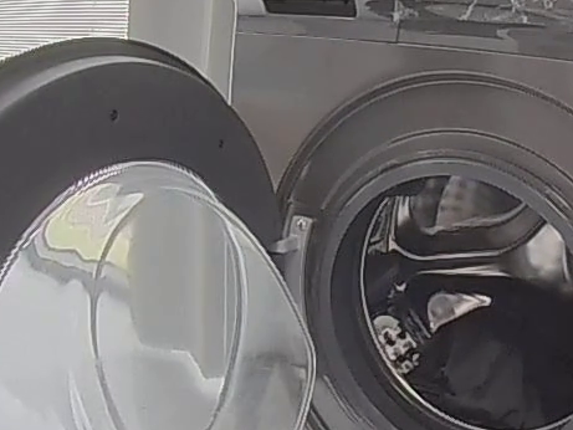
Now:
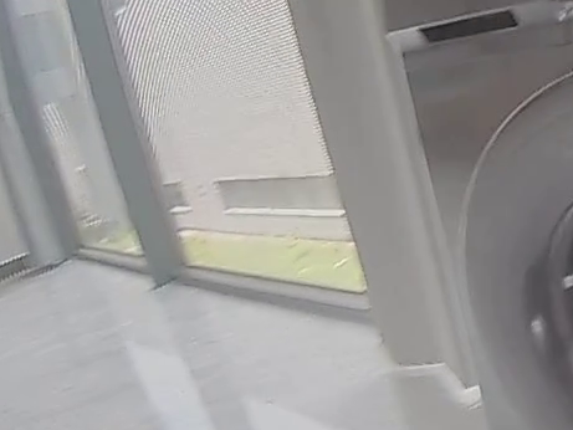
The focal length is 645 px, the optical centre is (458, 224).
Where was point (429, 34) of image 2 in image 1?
[271, 4]
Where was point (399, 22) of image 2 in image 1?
out of view
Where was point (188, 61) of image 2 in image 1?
out of view
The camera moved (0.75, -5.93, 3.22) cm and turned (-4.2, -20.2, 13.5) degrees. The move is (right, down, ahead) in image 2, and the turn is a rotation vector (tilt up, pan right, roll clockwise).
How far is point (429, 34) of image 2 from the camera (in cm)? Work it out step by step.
Same point in image 1: (271, 4)
Lens distortion: too large to triangulate
Estimated depth ~ 60.2 cm
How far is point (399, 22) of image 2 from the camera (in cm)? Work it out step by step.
Same point in image 1: out of view, so can't triangulate
Estimated depth ~ 61.4 cm
